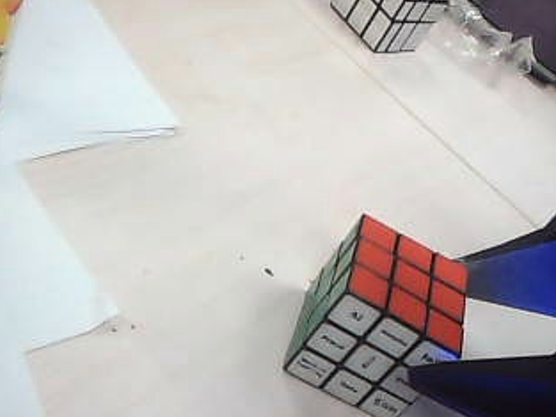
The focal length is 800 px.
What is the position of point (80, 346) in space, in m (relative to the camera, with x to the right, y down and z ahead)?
(-0.076, 0.054, 0.316)

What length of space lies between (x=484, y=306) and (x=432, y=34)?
307mm

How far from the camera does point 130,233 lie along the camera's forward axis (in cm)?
37.0

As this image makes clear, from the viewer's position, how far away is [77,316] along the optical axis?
32.5 centimetres

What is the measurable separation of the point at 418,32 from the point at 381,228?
0.32m

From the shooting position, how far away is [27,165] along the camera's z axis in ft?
1.22

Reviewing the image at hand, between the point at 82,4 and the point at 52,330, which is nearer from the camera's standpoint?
the point at 52,330

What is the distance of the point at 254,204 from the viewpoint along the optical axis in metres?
0.42

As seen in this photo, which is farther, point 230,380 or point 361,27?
point 361,27

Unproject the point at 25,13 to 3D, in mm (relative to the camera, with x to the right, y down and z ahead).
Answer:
(-132, -103, 448)

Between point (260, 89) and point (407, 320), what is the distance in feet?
0.74

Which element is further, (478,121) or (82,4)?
(478,121)

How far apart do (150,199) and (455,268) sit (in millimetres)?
148

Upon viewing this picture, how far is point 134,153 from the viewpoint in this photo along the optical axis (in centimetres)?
40.8

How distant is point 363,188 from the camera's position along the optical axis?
0.48 m

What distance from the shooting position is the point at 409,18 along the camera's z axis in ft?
2.00

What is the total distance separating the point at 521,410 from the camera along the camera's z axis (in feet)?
1.00

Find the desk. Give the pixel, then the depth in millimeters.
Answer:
[226, 144], 450 millimeters
